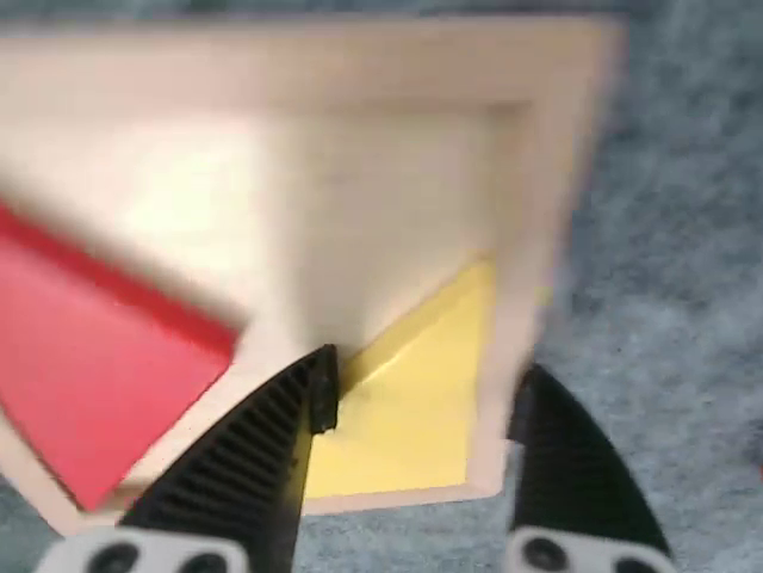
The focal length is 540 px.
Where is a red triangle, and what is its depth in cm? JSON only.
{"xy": [97, 371], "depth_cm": 11.3}
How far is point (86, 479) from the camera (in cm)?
13.9
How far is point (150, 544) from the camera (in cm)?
7.2
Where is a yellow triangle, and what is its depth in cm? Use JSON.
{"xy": [417, 407], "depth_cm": 13.2}
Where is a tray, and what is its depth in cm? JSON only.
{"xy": [359, 61], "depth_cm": 7.8}
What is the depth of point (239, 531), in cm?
7.9
